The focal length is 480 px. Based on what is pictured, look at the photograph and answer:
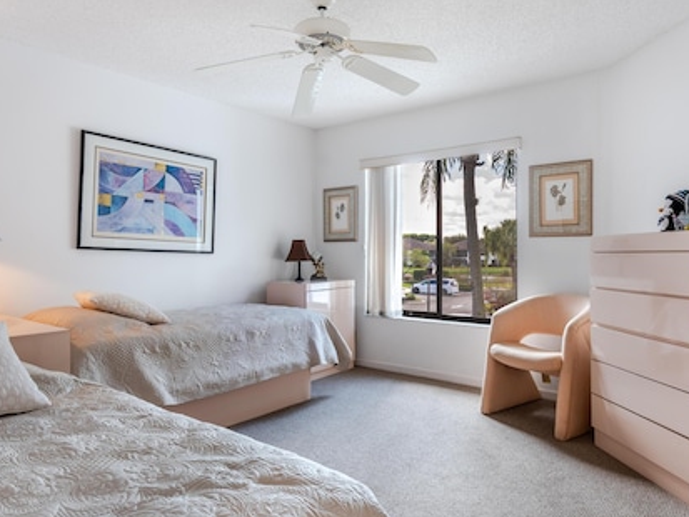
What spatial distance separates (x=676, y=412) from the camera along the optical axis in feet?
7.24

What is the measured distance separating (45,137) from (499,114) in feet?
11.2

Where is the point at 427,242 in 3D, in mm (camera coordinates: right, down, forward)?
(812, -143, 4700)

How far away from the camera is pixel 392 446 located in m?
2.83

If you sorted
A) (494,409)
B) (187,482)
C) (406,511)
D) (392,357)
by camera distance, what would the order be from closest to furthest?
(187,482) → (406,511) → (494,409) → (392,357)

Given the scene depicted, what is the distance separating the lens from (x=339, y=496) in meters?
1.03

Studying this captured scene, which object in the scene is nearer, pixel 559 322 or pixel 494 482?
pixel 494 482

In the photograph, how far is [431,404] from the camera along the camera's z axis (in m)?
3.64

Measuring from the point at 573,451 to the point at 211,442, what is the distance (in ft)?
7.71

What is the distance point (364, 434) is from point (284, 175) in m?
2.84

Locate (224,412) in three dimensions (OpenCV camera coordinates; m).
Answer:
(-0.80, 1.03, 3.11)

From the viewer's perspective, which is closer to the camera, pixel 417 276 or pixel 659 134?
pixel 659 134

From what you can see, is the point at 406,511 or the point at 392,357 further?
the point at 392,357

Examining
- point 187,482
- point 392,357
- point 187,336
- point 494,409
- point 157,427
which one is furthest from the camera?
point 392,357

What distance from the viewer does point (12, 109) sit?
9.93ft

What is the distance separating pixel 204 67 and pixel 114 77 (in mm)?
831

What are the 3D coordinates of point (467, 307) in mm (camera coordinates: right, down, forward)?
(1139, 467, 4419)

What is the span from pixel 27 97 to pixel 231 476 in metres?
3.10

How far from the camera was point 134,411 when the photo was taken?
61.6 inches

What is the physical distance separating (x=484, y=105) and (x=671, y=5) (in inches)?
61.7

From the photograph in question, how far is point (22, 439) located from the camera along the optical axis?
1.34m

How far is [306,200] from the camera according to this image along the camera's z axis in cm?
518

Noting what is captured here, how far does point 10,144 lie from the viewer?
9.86ft
